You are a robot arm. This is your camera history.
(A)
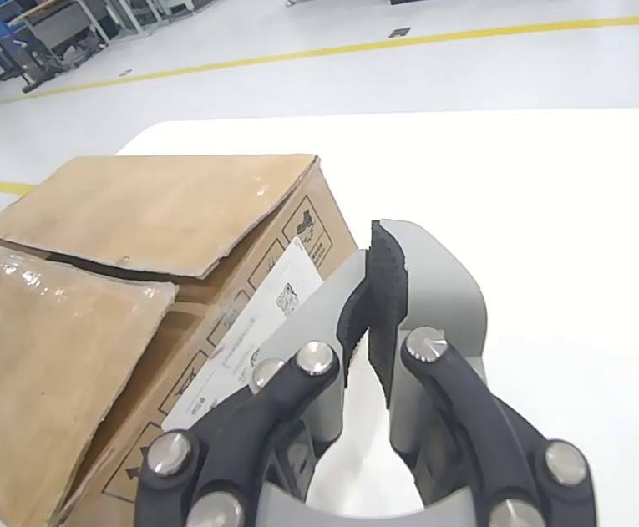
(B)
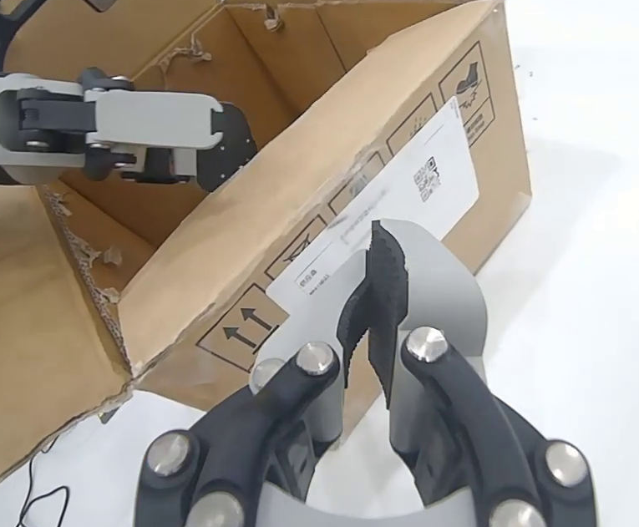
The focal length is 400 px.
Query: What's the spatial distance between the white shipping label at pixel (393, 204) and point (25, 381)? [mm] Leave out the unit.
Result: 164
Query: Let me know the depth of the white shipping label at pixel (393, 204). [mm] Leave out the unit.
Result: 188
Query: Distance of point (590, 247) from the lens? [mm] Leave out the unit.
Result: 248
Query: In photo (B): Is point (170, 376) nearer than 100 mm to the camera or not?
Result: no
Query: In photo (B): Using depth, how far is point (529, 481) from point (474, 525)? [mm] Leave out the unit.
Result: 11
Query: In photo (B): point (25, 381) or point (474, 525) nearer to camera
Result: point (474, 525)
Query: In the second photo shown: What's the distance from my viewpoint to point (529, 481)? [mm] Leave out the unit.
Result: 59
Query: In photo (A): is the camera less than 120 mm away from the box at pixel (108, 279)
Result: no
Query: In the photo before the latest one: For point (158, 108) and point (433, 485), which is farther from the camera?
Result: point (158, 108)
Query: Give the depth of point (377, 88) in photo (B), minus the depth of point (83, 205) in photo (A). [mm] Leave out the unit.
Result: -145
